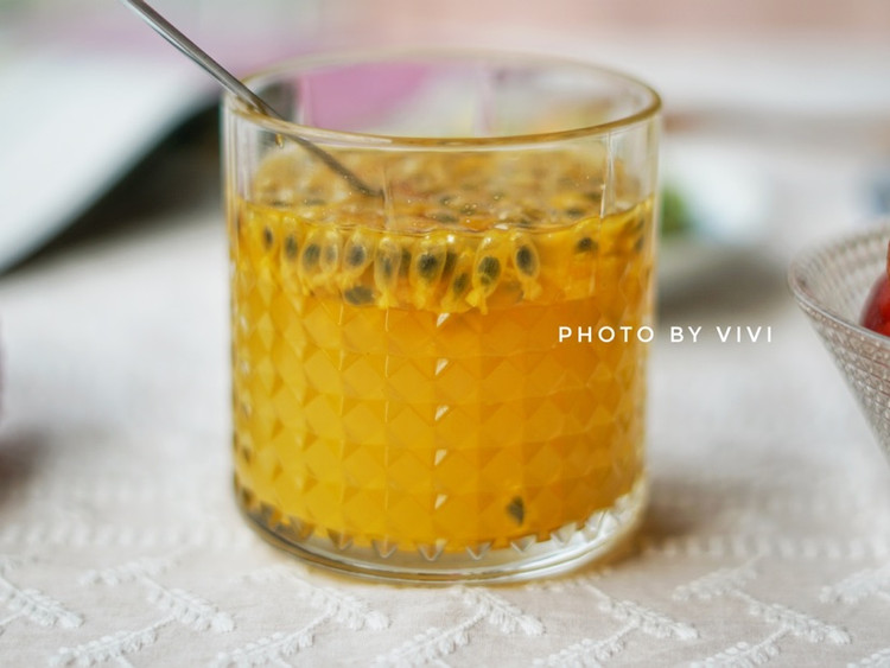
The drinking glass — how wide is it in reality? Use a full sentence. Answer: Side to side, the width of the drinking glass is about 7.6 centimetres.
Give me the longest visible dimension of the glass base. Use a full sentence. Answer: In the real world, the longest dimension of the glass base is about 6.8 centimetres.
Tell me the distance between the drinking glass located at (440, 312) and the glass base located at (471, 559). Use a full sentence. Answer: The drinking glass located at (440, 312) and the glass base located at (471, 559) sit about 4.7 centimetres from each other.
